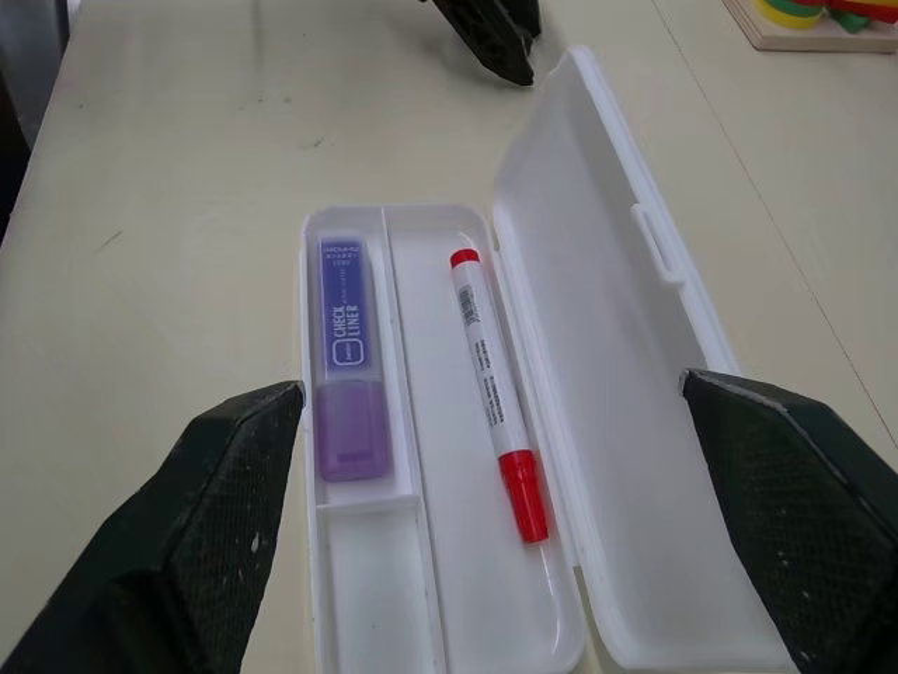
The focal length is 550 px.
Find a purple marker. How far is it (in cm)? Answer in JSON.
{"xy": [351, 396], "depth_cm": 20.6}
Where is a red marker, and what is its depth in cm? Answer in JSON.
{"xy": [481, 326], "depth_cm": 24.8}
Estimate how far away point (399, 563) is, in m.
0.20
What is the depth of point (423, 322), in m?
0.25
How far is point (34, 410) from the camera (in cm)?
21.4
